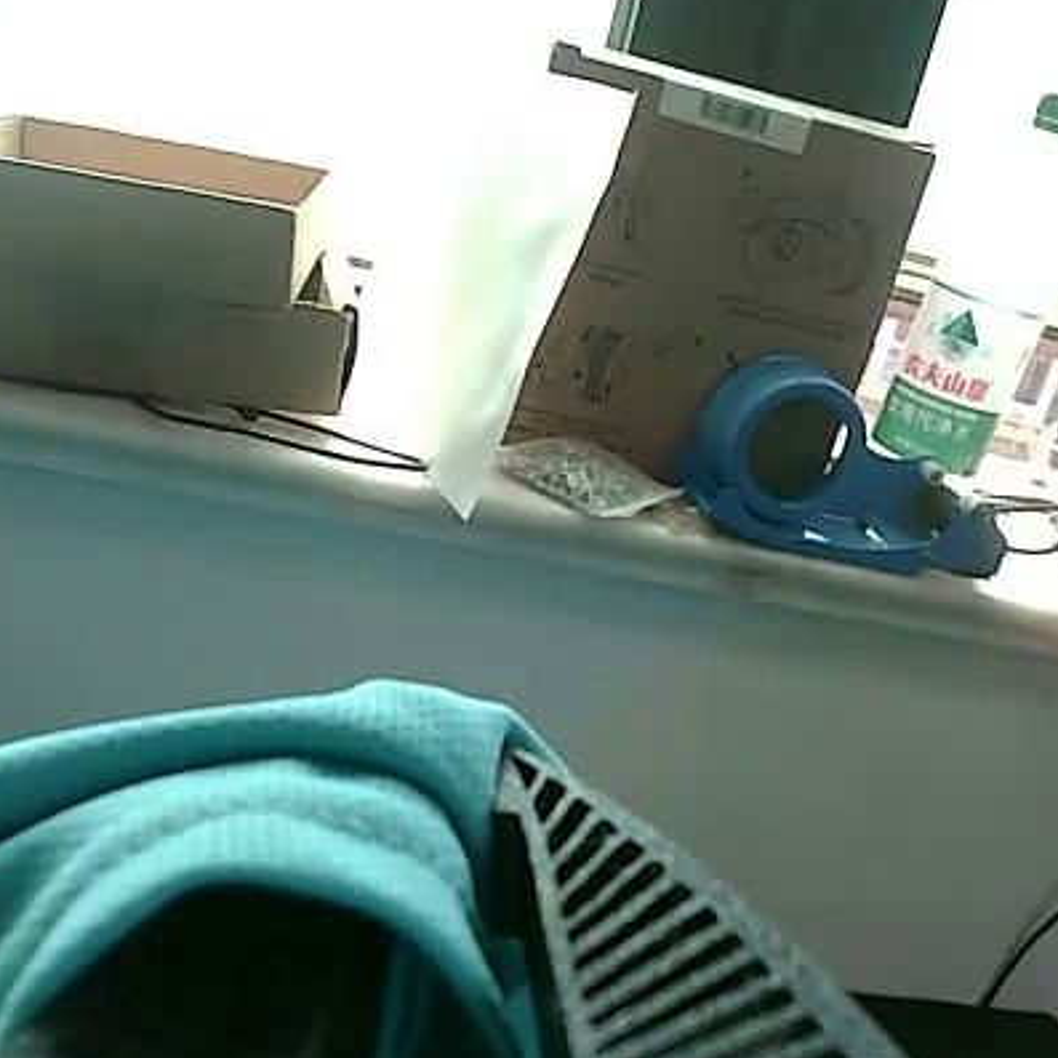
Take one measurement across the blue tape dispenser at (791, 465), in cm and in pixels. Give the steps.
True size ≈ 13.1 cm
Endpoints: (713, 399), (919, 572)
Size in pixels = √((919 − 713)² + (572 − 399)²) = 269 px
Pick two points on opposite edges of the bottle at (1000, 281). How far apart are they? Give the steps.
True size ≈ 6.2 cm
Endpoints: (937, 258), (1056, 303)
Size in pixels = √((1056 − 937)² + (303 − 258)²) = 127 px
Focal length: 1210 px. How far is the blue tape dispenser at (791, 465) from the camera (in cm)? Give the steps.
Distance = focal length × true size / size in pixels = 1210 × 13.1 / 269 = 58.9 cm
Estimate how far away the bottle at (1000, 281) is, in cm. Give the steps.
Distance = focal length × true size / size in pixels = 1210 × 6.2 / 127 = 59.1 cm
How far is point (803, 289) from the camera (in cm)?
58.5
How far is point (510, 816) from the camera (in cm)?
12.3
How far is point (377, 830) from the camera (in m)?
0.113
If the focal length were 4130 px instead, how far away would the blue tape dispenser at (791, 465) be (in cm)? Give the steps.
Distance = focal length × true size / size in pixels = 4130 × 13.1 / 269 = 201.1 cm
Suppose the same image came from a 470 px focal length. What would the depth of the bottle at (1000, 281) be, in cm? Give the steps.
Distance = focal length × true size / size in pixels = 470 × 6.2 / 127 = 22.9 cm
